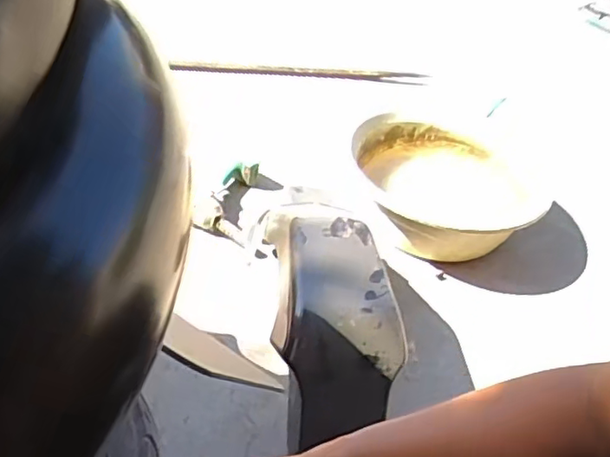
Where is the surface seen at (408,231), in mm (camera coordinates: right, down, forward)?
(175, 5, 1022)

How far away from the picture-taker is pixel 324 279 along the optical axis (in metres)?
0.741

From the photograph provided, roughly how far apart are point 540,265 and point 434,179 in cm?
24.8

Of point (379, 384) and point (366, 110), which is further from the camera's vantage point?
point (366, 110)

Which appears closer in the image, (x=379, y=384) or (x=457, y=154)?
(x=379, y=384)

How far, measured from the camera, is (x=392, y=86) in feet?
5.261

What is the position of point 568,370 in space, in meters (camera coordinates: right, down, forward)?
(0.199, 0.108, 0.456)

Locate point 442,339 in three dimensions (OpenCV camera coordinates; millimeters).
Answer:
(210, 170, 922)

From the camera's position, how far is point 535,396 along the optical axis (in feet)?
1.486

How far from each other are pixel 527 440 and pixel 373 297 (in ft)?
1.018

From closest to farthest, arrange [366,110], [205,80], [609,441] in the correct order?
[609,441] → [205,80] → [366,110]

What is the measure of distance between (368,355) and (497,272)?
453 millimetres

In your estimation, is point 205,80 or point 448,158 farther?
point 205,80

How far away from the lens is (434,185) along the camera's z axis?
3.770ft

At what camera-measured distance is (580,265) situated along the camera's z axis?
1.109 m

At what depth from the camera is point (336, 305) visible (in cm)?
71.9

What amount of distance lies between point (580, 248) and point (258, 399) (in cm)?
67.6

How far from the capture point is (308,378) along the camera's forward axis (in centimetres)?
68.1

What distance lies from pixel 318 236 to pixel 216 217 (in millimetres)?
307

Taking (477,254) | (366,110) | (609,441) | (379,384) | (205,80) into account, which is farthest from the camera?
(366,110)

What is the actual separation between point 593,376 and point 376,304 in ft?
1.041

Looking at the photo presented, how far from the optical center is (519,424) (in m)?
0.450

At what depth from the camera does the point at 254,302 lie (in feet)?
3.388
